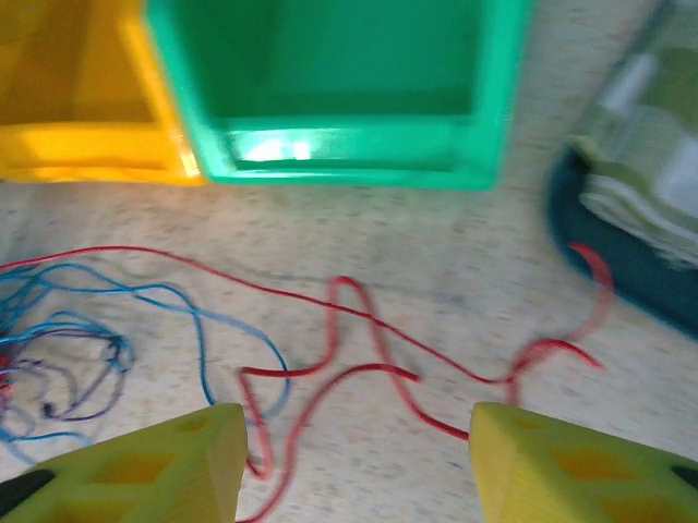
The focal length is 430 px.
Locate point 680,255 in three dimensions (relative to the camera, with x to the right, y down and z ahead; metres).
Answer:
(0.123, -0.004, 0.157)

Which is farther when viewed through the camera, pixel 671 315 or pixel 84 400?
pixel 84 400

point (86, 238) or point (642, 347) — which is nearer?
point (642, 347)

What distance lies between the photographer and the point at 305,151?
16.6 cm

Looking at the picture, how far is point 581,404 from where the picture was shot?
167mm

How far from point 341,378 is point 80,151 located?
0.515ft

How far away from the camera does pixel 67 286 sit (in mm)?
231

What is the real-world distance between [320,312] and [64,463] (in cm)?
13.5

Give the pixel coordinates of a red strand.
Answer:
(360, 312)

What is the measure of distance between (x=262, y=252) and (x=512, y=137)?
0.126 metres

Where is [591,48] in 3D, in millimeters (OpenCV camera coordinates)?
(105, -95, 185)

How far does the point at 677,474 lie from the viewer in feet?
0.199

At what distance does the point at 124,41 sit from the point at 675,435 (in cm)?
32.4

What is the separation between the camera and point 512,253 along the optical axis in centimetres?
18.1

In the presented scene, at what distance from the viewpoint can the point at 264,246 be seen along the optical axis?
8.17 inches

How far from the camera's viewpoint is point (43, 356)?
229 mm

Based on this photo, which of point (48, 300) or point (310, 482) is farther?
point (48, 300)

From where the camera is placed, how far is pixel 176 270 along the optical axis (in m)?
0.217
